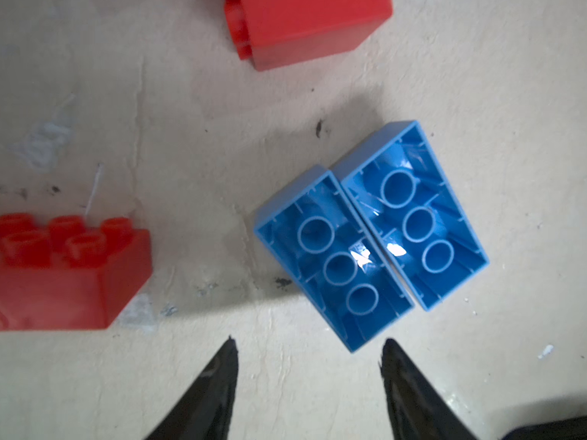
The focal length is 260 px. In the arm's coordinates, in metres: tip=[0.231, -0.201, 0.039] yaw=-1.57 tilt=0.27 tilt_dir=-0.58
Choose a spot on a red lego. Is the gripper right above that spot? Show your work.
Red lego: at (61, 275)
Going straight down, the gripper lands at: (298, 305)
Error right in the image: about -0.070 m
Error up in the image: about 0.036 m
Image right, in the arm's axes = (cos(yaw), sin(yaw)) = (cos(-1.57), sin(-1.57)) = (0.001, -1.000)
Image up, in the arm's axes = (-sin(yaw), cos(yaw)) = (1.000, 0.001)
Move = error right * image right + error up * image up = -0.070 * (0.001, -1.000) + 0.036 * (1.000, 0.001) = (0.036, 0.070) m
New position = tip + move = (0.231, -0.201) + (0.036, 0.070) = (0.267, -0.131) m
Distance to move = sqrt(0.036^2 + 0.070^2) = 0.079 m
Lined up (within 0.02 m)? 0.079 >= 0.02, so no
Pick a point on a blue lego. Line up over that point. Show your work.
Blue lego: at (390, 176)
Going straight down, the gripper lands at: (298, 305)
Error right in the image: about 0.030 m
Error up in the image: about 0.060 m
Image right, in the arm's axes = (cos(yaw), sin(yaw)) = (cos(-1.57), sin(-1.57)) = (0.001, -1.000)
Image up, in the arm's axes = (-sin(yaw), cos(yaw)) = (1.000, 0.001)
Move = error right * image right + error up * image up = 0.030 * (0.001, -1.000) + 0.060 * (1.000, 0.001) = (0.060, -0.030) m
New position = tip + move = (0.231, -0.201) + (0.060, -0.030) = (0.291, -0.231) m
Distance to move = sqrt(0.060^2 + (-0.030)^2) = 0.067 m
Lined up before the move (within 0.02 m)? 0.067 >= 0.02, so no
